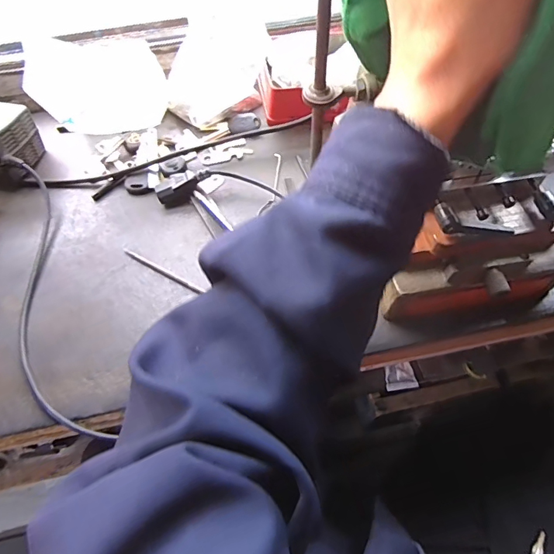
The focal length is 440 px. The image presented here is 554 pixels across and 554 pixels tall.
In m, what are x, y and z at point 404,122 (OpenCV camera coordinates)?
(0.062, -0.076, 0.220)

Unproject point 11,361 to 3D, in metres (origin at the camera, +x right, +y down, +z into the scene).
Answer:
(-0.222, 0.070, 0.362)

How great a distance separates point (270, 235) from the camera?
0.231 meters

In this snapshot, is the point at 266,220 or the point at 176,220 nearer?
the point at 266,220

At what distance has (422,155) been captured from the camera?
222 mm

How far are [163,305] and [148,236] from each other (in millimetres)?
79

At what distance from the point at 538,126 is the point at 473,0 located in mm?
72

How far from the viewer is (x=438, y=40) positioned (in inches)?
8.23

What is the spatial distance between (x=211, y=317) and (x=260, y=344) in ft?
0.115

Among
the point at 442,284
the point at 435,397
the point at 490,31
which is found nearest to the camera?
the point at 490,31

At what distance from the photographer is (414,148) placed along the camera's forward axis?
221 millimetres

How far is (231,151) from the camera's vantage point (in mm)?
484

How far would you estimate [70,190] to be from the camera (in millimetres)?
463

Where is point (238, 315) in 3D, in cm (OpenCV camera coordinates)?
(-2.0, 2.0, 22.8)

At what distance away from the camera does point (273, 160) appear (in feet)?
1.599

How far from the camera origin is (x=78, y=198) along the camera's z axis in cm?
46.0

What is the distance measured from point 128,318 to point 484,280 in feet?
0.984

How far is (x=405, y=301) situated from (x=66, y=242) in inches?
12.79

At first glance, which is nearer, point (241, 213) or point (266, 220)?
point (266, 220)

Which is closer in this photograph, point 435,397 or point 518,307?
point 518,307

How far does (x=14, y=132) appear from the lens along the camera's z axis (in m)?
0.442

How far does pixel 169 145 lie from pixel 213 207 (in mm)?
106

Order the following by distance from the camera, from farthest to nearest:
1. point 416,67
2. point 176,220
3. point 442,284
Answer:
point 176,220 > point 442,284 > point 416,67
